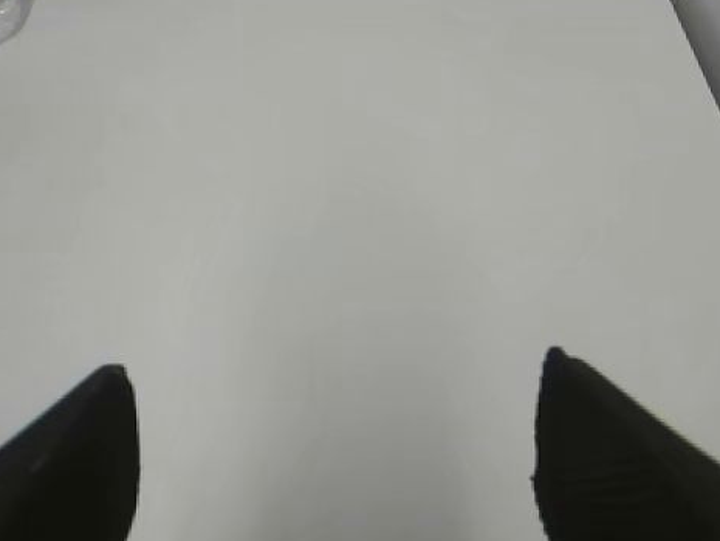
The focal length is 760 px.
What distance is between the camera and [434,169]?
0.42 meters

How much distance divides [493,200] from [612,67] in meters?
0.14

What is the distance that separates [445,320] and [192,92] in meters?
0.20

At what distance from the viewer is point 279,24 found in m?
0.47

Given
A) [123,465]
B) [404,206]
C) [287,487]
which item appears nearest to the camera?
[123,465]

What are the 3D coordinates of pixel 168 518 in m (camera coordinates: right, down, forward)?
(-0.076, 0.098, 0.303)

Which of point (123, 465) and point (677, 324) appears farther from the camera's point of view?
point (677, 324)

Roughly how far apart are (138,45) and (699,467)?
16.94 inches

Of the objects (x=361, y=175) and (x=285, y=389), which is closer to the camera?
(x=285, y=389)

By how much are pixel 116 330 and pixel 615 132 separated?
29.9 cm

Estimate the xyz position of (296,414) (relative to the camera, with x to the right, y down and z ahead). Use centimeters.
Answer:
(-2.8, 6.3, 33.2)

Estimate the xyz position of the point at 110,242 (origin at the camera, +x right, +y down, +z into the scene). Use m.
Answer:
(-0.122, -0.014, 0.371)

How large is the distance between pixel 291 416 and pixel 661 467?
0.26 metres

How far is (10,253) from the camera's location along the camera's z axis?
362 millimetres

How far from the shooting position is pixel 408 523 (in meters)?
0.31

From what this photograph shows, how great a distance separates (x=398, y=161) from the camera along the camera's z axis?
0.42 meters

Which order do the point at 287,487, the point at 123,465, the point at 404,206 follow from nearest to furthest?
the point at 123,465, the point at 287,487, the point at 404,206

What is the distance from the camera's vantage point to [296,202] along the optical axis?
0.40 m

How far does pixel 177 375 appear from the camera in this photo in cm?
33.6

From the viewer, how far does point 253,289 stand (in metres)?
0.36

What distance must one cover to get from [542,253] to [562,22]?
0.19m

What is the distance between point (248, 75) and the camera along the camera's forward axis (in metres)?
0.44

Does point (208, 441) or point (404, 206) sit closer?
point (208, 441)
